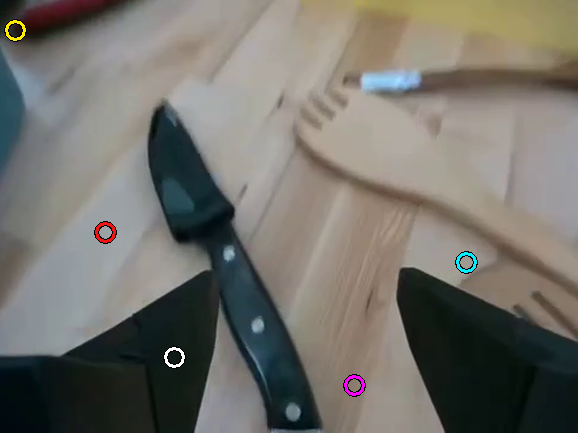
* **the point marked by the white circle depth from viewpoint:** 6.8 centimeters
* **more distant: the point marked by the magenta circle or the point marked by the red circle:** The point marked by the red circle
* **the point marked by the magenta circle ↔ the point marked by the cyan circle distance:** 8.5 centimeters
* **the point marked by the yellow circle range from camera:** 29.4 centimeters
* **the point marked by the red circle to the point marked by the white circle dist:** 16.0 centimeters
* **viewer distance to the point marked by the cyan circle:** 19.9 centimeters
